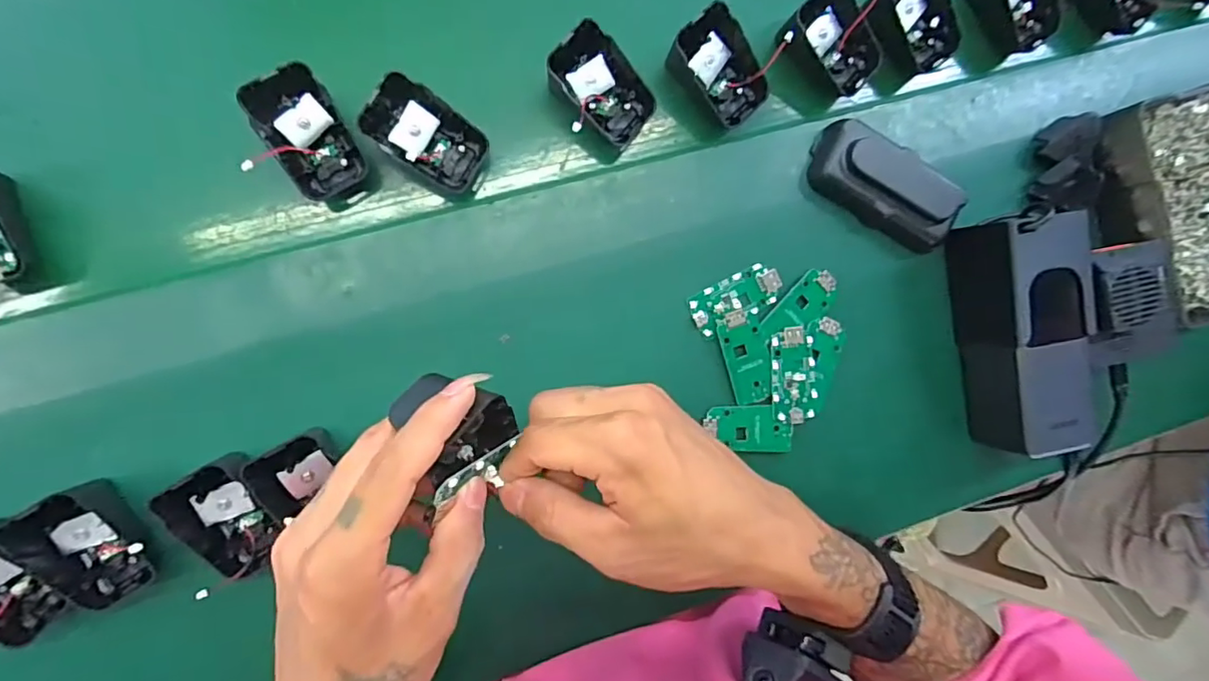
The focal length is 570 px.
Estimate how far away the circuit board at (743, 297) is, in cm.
38.5
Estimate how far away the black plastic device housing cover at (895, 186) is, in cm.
38.7
